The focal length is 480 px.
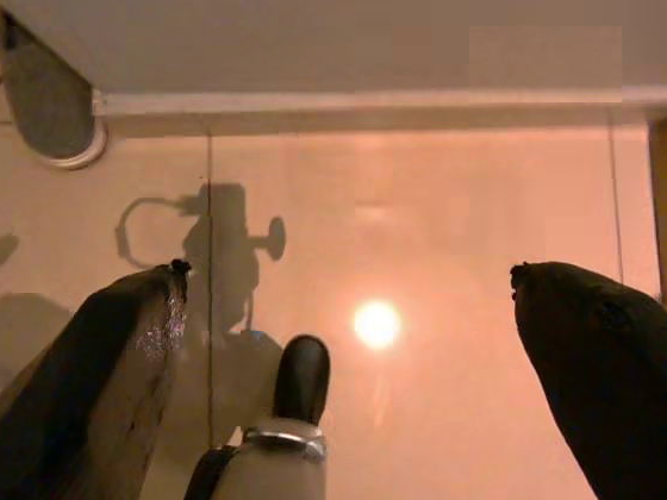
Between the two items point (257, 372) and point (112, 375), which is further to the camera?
point (257, 372)

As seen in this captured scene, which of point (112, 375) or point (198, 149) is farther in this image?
point (198, 149)

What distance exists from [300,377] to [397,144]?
329 mm

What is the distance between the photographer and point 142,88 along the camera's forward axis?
545 mm

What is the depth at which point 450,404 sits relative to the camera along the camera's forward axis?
25.33 inches

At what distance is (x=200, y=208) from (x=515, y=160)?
1.411 ft

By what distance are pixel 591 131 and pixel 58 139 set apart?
706mm

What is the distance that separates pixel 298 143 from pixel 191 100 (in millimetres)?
151

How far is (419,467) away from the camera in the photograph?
645 millimetres

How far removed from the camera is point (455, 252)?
65.1 centimetres

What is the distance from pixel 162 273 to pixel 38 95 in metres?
0.612

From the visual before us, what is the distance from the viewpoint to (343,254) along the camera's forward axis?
64.5 cm

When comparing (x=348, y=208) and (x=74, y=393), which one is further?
(x=348, y=208)

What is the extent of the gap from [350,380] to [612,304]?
1.958ft

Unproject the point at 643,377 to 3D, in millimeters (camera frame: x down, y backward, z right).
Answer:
(17, -67, 42)

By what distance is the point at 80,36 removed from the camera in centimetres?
42.0

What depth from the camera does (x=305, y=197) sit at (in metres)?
0.640

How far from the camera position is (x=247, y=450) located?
1.025ft

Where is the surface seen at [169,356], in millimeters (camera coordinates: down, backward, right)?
(21, -92, -32)

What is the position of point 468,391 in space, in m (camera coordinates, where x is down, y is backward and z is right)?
(0.186, -0.643, 0.178)

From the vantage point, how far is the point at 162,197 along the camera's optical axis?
0.617 metres
